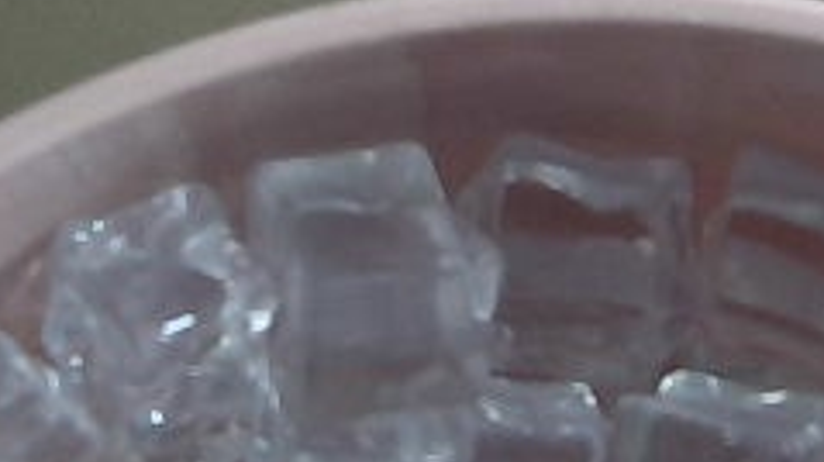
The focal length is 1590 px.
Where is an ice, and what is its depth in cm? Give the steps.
Location: (598, 232)
Edges: (562, 380), (581, 153)
Size in the image = sqrt((581 - 562)^2 + (380 - 153)^2) = 228 px
True size: about 2.5 cm
Distance from the camera = focal length * true size / size in the image = 1590 * 2.5 / 228 = 17.4 cm
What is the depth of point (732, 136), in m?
0.174
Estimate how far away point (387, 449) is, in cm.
17.2
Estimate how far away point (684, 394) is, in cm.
17.6
